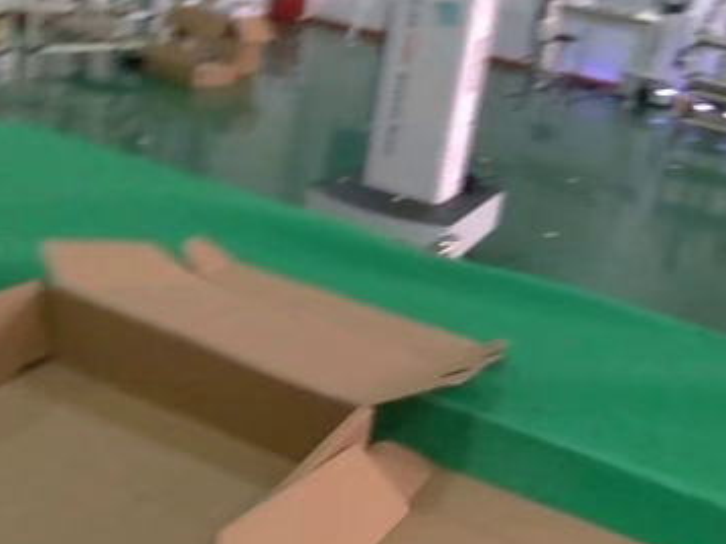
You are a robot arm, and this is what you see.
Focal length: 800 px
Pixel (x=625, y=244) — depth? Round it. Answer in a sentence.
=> It's about 3.3 metres away.
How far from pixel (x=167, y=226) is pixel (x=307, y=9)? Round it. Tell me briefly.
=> Around 6.9 metres, point to point.
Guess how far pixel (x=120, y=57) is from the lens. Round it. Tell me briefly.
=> Estimated at 5.4 metres.
